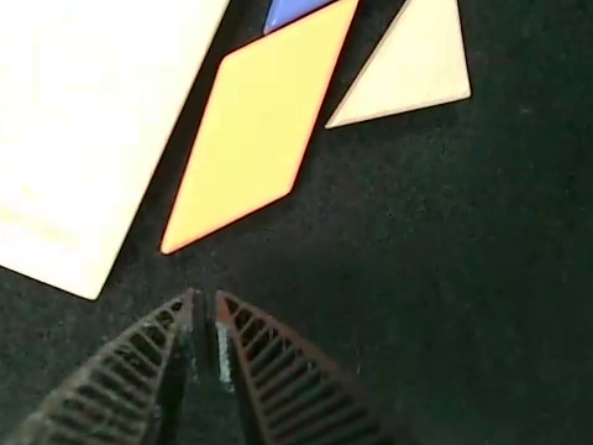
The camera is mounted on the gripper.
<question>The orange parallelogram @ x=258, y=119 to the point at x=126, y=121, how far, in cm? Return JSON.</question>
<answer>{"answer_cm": 3.2}</answer>
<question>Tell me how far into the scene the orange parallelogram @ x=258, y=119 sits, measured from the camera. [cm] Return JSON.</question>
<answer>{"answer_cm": 13.8}</answer>
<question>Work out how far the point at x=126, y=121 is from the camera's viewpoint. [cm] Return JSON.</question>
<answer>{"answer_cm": 13.3}</answer>
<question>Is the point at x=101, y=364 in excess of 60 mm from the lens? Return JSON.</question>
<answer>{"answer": true}</answer>
